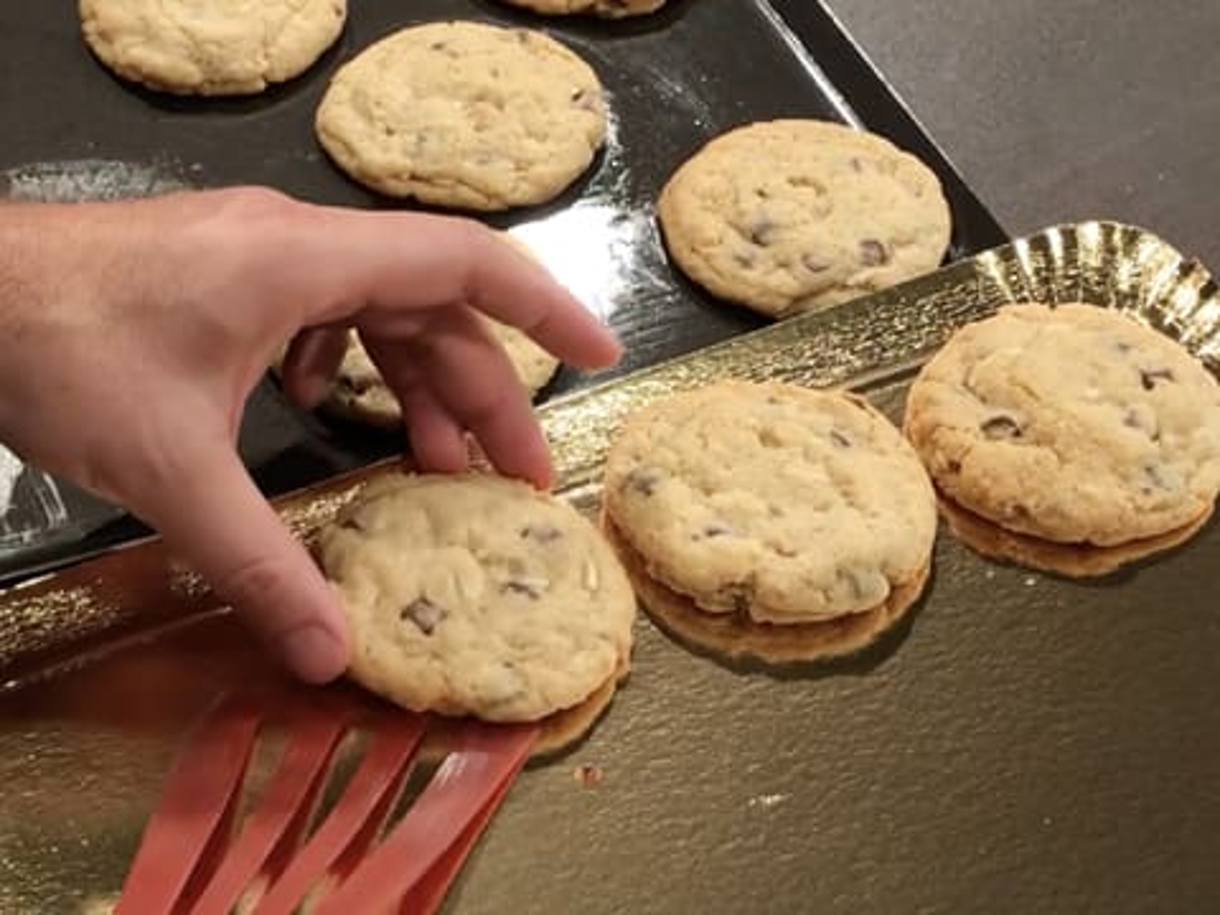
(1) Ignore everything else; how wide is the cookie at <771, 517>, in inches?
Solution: It's about 3.1 inches across.
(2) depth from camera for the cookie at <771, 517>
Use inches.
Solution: Looks like 24.1 inches.
